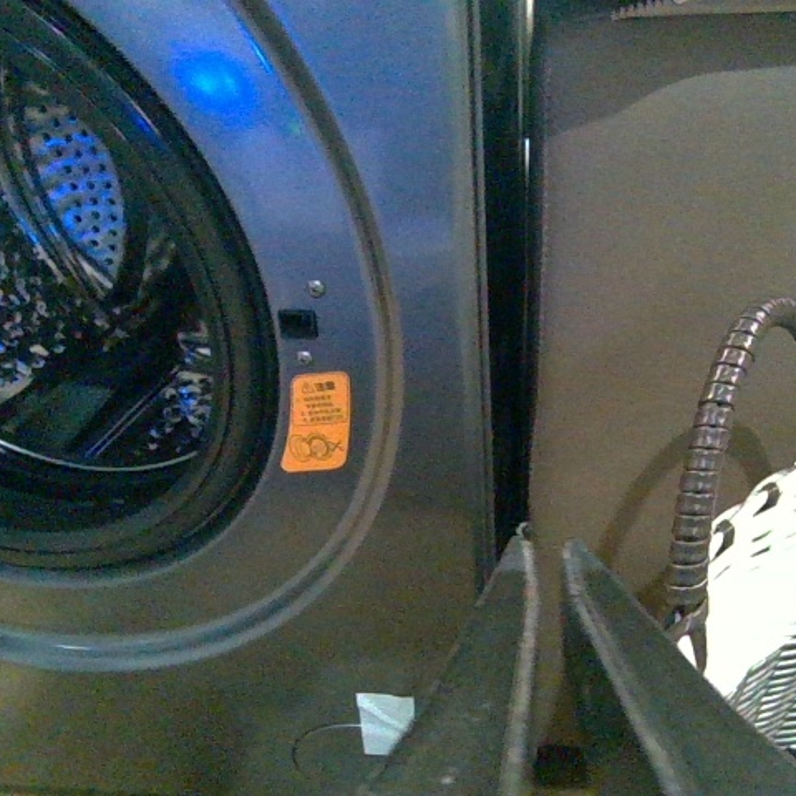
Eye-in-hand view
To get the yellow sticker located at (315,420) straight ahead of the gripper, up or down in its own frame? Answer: Down
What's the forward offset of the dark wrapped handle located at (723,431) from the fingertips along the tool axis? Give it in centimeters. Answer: Approx. 9.3 centimeters
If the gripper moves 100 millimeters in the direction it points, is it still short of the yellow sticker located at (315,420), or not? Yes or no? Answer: Yes
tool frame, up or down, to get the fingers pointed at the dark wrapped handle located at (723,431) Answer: Down
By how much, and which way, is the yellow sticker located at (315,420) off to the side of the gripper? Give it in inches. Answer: Left 3.6 inches
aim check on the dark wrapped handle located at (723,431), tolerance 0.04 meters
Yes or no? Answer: No
